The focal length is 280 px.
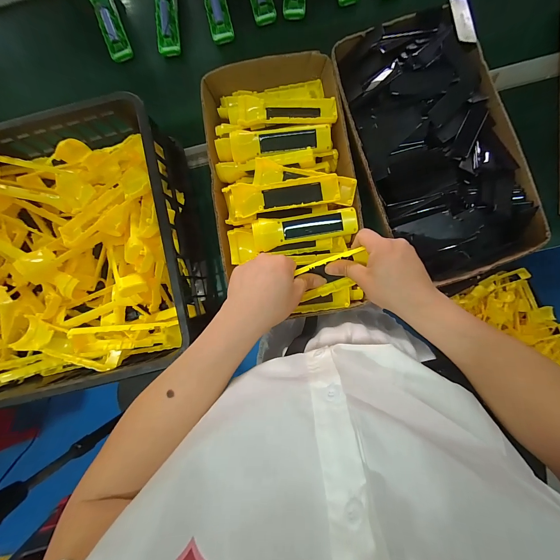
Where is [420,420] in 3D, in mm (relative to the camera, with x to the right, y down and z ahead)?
(110, 108, 219)

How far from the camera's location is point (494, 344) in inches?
10.22

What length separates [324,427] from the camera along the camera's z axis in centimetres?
20.4

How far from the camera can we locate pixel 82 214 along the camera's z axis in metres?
0.46

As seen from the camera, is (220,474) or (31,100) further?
(31,100)

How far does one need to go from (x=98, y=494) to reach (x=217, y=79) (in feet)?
1.90

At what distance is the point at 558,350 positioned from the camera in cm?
98.2

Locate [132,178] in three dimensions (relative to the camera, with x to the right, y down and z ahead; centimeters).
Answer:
(-24.2, -17.0, 46.6)

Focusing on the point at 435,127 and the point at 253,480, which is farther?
the point at 435,127

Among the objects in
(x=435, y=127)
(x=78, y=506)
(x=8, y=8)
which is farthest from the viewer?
(x=8, y=8)

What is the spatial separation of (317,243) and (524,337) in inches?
40.89

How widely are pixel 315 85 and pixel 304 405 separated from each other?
1.746 ft

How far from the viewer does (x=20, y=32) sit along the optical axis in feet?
2.23

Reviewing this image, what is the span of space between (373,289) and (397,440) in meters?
0.15

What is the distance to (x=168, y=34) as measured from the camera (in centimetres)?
54.3

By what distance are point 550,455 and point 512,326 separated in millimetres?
977

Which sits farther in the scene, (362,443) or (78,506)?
(78,506)

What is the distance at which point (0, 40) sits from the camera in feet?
2.18

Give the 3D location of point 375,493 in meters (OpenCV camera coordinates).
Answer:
(0.058, 0.128, 0.172)

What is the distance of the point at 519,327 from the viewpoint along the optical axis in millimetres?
1006

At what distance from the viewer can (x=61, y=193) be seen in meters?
0.47

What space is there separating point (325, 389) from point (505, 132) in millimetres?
498

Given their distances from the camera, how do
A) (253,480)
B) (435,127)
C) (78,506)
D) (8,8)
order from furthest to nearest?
(8,8) > (435,127) > (78,506) > (253,480)
